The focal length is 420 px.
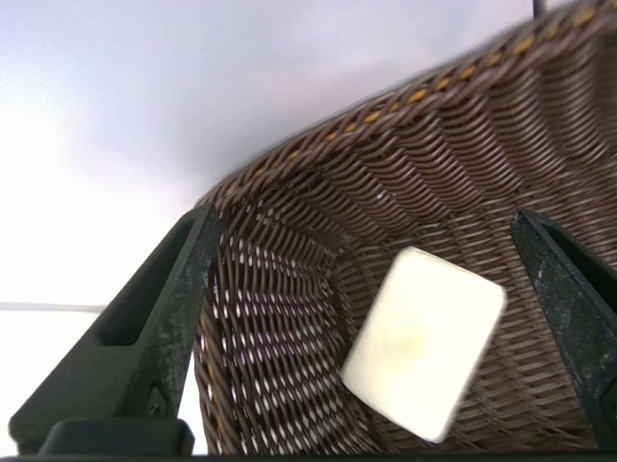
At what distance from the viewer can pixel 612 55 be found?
15.9 centimetres

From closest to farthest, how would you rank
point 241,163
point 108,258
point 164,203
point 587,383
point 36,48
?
point 587,383, point 36,48, point 241,163, point 164,203, point 108,258

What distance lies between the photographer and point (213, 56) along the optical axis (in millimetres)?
168

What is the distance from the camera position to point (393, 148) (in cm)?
19.6

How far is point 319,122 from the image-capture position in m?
0.210

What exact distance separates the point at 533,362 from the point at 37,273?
343mm

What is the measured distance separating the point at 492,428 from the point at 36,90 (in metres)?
0.268

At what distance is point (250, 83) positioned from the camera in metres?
0.183

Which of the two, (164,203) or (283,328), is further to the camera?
(164,203)

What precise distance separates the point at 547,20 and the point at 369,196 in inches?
4.43

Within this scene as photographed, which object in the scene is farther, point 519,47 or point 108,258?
point 108,258

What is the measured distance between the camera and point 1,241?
0.881 feet

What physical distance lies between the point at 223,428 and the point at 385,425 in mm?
104

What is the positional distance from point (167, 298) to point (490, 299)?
0.161m

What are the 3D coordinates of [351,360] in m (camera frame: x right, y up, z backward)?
(0.023, -0.070, -0.223)

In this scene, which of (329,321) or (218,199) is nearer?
(218,199)

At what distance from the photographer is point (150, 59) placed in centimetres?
16.4

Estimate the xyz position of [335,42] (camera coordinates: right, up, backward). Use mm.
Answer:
(11, 78, -170)

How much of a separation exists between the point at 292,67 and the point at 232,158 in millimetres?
68

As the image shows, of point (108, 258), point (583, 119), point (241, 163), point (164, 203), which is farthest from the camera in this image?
point (108, 258)

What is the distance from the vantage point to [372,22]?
0.164m

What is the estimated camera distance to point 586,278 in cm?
9.4

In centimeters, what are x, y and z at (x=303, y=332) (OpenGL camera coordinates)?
(-0.3, -6.0, -24.5)
